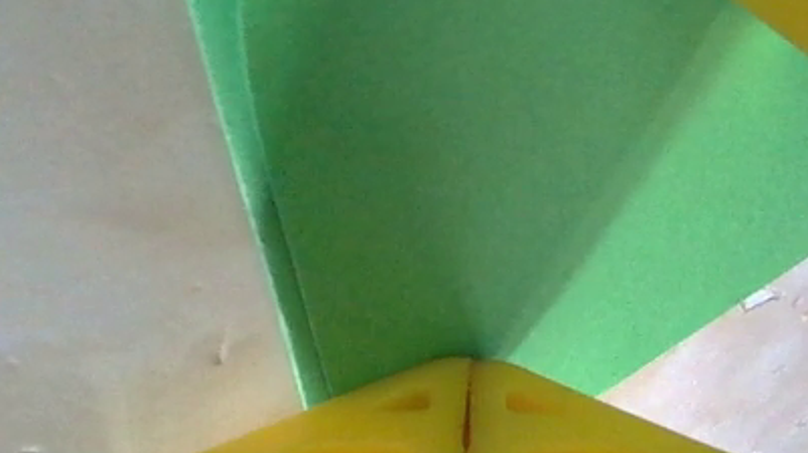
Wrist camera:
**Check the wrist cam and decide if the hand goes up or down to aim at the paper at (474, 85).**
Up

